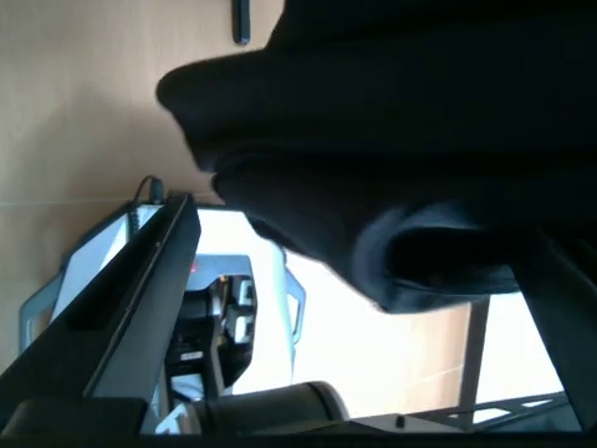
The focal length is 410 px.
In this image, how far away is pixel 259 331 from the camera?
3.304ft

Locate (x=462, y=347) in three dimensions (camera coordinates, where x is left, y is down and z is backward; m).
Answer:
(-0.712, 0.538, -1.738)

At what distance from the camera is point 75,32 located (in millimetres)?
952

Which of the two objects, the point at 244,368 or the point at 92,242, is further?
the point at 244,368

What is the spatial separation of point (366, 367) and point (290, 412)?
116.6cm

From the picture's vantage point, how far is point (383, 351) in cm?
154.3

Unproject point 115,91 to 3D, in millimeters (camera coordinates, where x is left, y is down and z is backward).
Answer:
(442, -321, -1009)

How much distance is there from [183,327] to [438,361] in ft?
3.851

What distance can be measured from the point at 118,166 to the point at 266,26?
54.0 cm

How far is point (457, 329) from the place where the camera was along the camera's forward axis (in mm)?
1701

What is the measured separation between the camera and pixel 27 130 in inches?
37.48

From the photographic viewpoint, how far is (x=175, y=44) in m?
1.041

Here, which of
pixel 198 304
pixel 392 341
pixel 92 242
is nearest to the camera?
pixel 92 242

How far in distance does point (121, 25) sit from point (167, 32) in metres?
0.103

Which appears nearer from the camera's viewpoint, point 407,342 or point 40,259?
point 40,259

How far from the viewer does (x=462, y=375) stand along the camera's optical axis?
1779mm

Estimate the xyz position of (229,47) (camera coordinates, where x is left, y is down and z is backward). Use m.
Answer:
(0.181, -0.465, -1.086)

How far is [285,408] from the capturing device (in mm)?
440

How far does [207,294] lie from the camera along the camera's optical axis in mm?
974

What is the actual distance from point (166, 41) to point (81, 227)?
505 mm

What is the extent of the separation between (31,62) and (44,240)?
1.326 ft

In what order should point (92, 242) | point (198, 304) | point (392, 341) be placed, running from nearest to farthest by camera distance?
1. point (92, 242)
2. point (198, 304)
3. point (392, 341)

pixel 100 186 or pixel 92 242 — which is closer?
pixel 92 242
